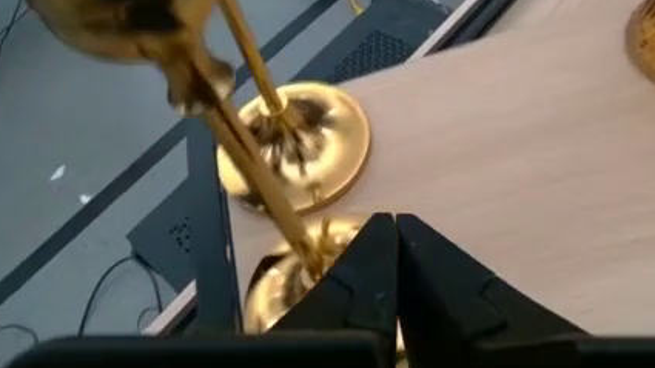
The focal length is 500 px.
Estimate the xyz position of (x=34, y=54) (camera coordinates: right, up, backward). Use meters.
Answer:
(-1.177, 0.522, -2.024)

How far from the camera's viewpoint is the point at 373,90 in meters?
0.227

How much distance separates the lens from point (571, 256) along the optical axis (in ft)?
0.554

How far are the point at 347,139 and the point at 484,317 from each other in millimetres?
150

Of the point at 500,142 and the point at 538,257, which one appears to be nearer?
the point at 538,257

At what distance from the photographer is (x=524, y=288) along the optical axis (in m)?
0.167

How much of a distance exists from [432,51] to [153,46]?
36.9cm

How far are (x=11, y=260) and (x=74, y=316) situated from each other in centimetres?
31.9

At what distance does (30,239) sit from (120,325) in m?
0.464

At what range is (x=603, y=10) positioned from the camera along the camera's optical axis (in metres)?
0.222

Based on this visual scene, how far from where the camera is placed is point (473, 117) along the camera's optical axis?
8.16 inches

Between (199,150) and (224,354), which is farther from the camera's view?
(199,150)

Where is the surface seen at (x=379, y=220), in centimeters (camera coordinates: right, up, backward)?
(1.1, -0.7, -10.0)

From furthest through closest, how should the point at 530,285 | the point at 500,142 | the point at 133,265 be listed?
1. the point at 133,265
2. the point at 500,142
3. the point at 530,285

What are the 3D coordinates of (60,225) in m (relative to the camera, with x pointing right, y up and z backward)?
(-0.795, -0.123, -1.533)

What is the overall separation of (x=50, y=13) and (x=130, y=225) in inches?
59.60

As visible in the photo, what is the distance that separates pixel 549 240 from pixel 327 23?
1714 millimetres

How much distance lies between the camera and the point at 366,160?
0.206m

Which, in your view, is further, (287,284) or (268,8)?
(268,8)

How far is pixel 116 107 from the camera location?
5.766ft

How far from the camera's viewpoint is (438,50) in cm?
40.8

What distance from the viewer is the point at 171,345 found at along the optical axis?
0.037m

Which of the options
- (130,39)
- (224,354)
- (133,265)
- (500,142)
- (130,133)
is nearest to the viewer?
(224,354)
